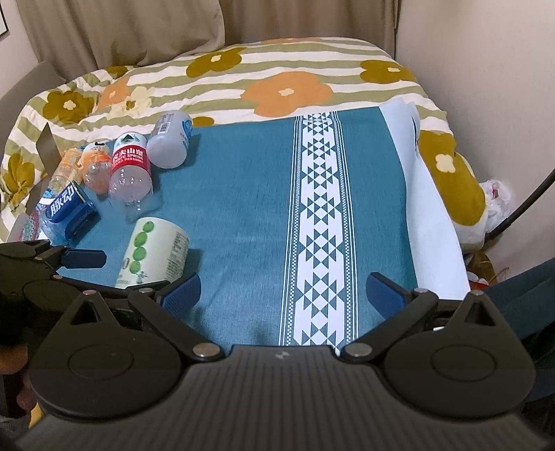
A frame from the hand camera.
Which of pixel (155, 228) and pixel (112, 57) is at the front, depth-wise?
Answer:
Between pixel (155, 228) and pixel (112, 57), the one that comes first in depth is pixel (155, 228).
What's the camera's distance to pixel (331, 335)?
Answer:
From the lens, pixel (331, 335) is about 21.0 centimeters away.
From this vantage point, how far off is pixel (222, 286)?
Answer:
Seen from the camera, pixel (222, 286) lies at a depth of 24.8 centimeters.
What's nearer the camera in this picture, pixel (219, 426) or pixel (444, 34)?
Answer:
Between pixel (444, 34) and pixel (219, 426), the nearer to the camera turns out to be pixel (219, 426).
